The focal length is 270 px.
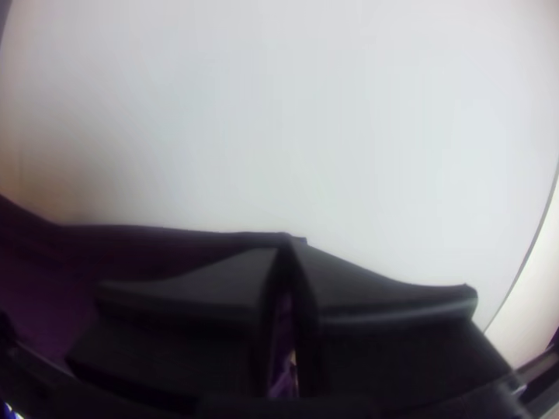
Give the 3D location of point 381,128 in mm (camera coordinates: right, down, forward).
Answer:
(172, -134, 411)

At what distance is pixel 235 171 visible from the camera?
42.7 centimetres

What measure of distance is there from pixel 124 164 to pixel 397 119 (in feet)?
1.58

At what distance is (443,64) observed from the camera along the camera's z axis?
14.51 inches

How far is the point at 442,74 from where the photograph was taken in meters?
0.38

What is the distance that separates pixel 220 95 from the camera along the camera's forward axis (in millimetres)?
385

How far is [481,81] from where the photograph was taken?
0.38 meters

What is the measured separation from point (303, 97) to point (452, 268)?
49.4cm

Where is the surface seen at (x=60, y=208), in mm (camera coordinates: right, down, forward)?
(-478, 15, 436)

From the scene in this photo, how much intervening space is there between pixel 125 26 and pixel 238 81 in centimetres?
25.3

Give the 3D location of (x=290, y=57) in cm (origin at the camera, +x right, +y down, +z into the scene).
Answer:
(1.7, -23.9, 37.2)

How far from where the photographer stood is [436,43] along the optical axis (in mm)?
356

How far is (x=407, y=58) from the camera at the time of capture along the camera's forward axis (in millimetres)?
370

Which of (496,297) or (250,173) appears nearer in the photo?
(250,173)

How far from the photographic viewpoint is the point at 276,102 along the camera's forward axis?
395mm

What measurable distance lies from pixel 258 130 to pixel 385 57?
25.1 centimetres

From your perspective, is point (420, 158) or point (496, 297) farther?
point (496, 297)

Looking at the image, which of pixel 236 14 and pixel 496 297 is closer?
pixel 236 14

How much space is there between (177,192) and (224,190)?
8.4cm

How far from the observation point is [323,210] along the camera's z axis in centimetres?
45.6

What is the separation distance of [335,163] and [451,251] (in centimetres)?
34.0
